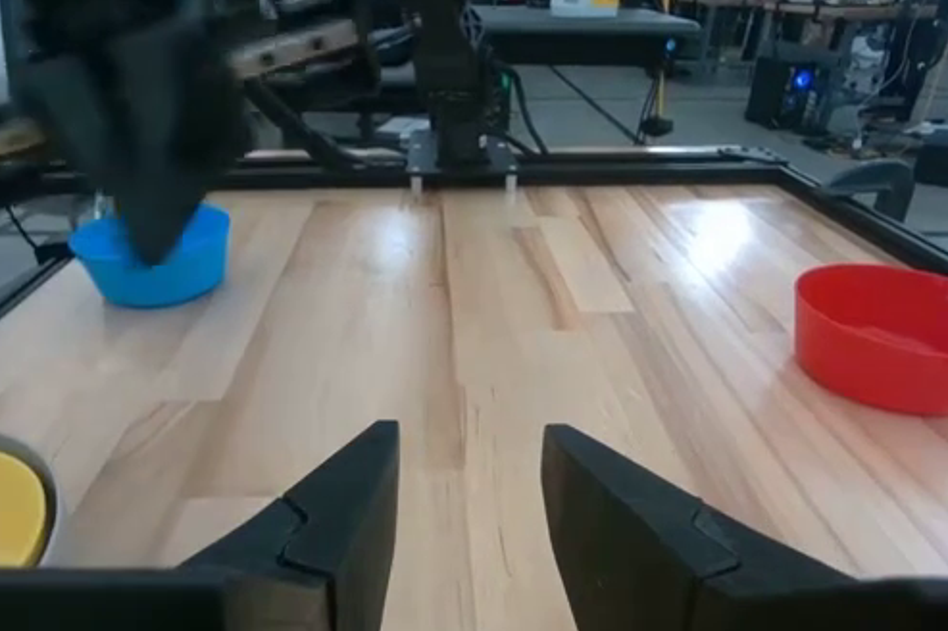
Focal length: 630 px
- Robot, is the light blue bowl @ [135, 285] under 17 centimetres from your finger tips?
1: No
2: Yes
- 1
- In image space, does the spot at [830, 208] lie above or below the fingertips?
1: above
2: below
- 1
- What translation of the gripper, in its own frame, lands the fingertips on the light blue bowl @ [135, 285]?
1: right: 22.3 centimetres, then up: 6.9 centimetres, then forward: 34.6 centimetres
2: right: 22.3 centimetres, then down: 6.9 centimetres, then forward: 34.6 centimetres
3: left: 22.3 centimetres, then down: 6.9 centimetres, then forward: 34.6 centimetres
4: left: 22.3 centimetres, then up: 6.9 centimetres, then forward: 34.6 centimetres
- 3
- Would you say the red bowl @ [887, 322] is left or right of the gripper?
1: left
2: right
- 2
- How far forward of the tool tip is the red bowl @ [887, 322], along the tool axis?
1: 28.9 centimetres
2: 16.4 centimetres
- 1
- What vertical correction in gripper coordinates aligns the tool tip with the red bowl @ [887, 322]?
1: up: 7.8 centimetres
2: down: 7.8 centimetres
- 2
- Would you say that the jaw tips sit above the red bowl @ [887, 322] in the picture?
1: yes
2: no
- 2
